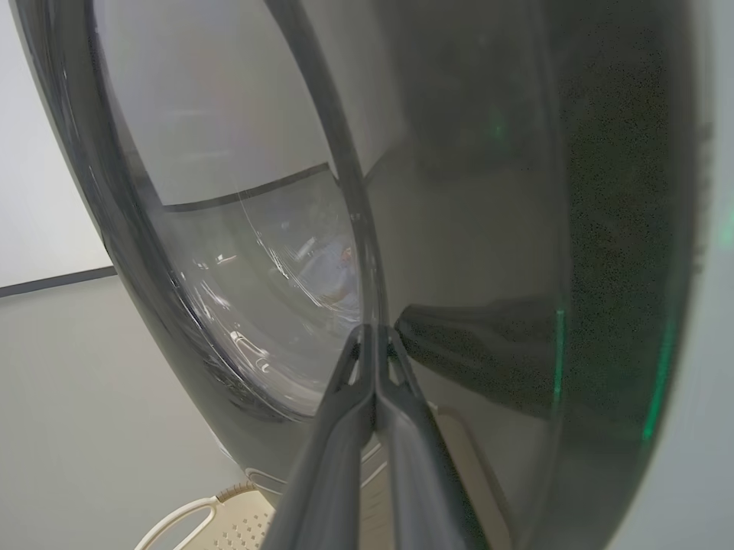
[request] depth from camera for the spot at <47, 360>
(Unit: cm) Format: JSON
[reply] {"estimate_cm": 91.1}
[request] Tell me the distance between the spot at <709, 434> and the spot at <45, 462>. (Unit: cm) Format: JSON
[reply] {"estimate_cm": 88.5}
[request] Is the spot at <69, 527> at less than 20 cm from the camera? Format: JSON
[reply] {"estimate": false}
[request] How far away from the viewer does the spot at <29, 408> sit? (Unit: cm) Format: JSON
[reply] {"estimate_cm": 76.1}
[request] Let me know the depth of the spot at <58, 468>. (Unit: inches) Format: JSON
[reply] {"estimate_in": 23.9}
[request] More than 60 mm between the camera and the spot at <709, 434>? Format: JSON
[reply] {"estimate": true}
